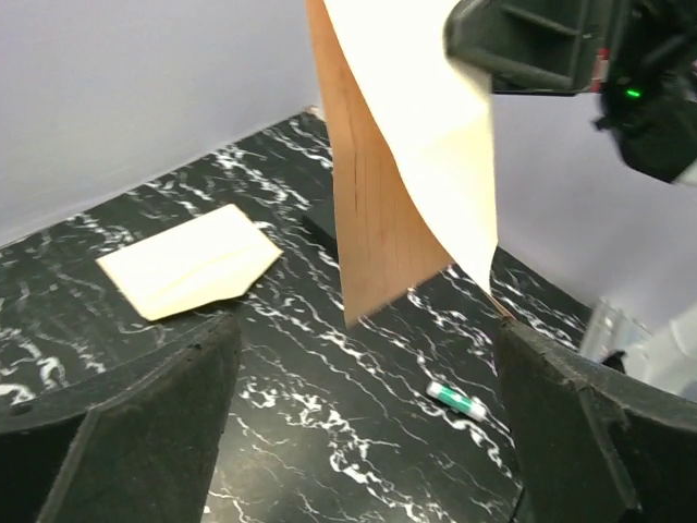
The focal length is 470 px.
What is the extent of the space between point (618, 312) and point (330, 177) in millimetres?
603

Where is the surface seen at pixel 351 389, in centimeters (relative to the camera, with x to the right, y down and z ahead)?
(0.4, 16.9, 61.9)

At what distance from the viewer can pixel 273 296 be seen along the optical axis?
681 mm

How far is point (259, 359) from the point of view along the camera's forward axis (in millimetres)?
613

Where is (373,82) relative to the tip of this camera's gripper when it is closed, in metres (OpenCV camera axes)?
(0.003, -0.077, 0.004)

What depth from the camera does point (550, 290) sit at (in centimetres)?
85.7

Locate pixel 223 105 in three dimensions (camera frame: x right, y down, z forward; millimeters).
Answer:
(-212, -267, 817)

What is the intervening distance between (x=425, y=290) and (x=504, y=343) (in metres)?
0.641

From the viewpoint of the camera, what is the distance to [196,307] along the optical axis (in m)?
0.636

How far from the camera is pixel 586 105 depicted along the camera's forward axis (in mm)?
721

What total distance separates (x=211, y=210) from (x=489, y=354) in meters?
0.490

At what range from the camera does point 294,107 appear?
0.985 meters

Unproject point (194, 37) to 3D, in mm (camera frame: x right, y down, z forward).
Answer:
(-222, -323, 690)

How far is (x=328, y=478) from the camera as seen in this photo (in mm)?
538

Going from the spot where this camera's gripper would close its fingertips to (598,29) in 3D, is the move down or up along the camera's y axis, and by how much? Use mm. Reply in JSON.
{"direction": "up", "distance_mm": 127}

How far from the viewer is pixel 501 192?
0.882 metres

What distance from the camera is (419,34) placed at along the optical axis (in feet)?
0.559

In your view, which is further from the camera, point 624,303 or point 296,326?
point 624,303

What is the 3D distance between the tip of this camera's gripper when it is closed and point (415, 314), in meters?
0.595

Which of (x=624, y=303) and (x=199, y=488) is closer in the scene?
(x=199, y=488)

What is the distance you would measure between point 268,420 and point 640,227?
673 mm

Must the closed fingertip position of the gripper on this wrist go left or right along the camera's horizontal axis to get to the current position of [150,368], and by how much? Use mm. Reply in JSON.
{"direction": "left", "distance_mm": 46}

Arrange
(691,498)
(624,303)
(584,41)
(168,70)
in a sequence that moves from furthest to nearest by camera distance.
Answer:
1. (624,303)
2. (168,70)
3. (584,41)
4. (691,498)

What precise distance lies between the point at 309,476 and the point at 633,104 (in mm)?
479

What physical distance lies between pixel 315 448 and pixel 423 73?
48.8 centimetres

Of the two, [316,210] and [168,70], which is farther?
[316,210]

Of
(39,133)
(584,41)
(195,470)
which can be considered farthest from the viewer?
(39,133)
